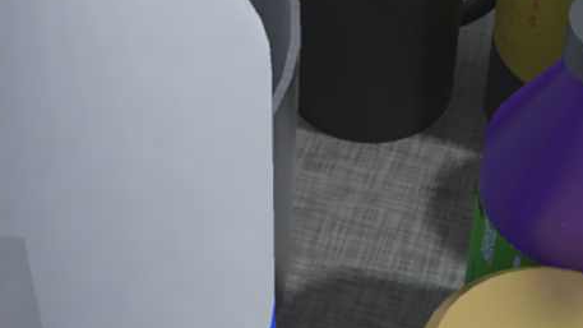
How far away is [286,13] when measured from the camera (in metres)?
0.503

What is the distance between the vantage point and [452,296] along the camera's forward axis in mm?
423

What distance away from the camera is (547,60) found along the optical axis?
1.828 feet

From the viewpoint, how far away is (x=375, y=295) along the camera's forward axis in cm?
55.6

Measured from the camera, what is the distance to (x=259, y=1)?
21.13 inches

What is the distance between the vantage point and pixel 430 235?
0.575 metres

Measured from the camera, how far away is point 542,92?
423 mm

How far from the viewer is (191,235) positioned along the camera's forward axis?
0.962 feet
